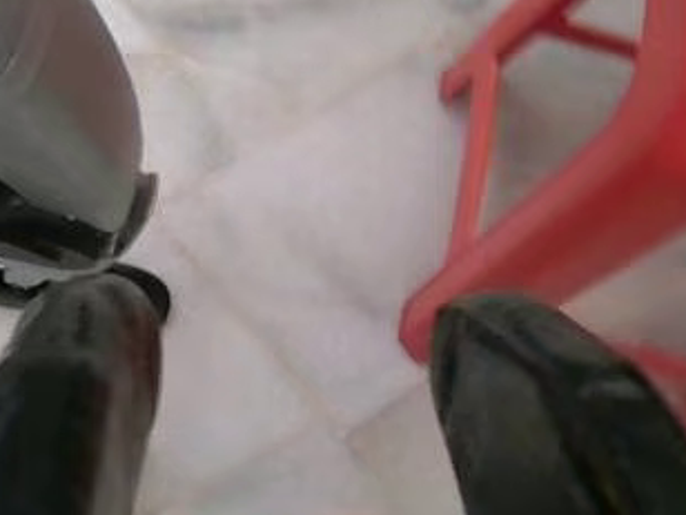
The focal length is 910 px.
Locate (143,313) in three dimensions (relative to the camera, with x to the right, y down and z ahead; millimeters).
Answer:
(-24, 7, 105)

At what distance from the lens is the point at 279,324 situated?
85.7 centimetres

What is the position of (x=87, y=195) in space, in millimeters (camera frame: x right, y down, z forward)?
(-122, -30, 415)

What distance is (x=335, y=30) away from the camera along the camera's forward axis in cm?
96.2

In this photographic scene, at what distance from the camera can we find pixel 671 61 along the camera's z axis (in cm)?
53.1

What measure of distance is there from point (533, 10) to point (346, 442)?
418 mm

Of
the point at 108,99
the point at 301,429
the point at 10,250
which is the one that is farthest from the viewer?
the point at 301,429

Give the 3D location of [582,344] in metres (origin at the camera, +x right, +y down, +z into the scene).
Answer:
(0.022, 0.008, 0.083)

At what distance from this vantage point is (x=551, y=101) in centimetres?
95.5

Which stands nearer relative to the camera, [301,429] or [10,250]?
[10,250]

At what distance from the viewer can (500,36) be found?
825 millimetres

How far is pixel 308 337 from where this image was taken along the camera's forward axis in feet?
2.807

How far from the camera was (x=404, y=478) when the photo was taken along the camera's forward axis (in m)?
0.826

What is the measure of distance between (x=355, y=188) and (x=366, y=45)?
164 mm

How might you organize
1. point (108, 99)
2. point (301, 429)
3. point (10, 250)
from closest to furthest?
point (108, 99) → point (10, 250) → point (301, 429)

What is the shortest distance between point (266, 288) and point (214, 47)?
0.270 metres

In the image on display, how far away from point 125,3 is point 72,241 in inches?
20.86

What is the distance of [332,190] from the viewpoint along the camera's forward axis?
0.904 m

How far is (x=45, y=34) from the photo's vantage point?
12.28 inches

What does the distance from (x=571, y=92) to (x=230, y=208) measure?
0.380 meters

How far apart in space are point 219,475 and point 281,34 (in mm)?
462

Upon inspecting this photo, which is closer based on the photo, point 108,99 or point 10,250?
point 108,99
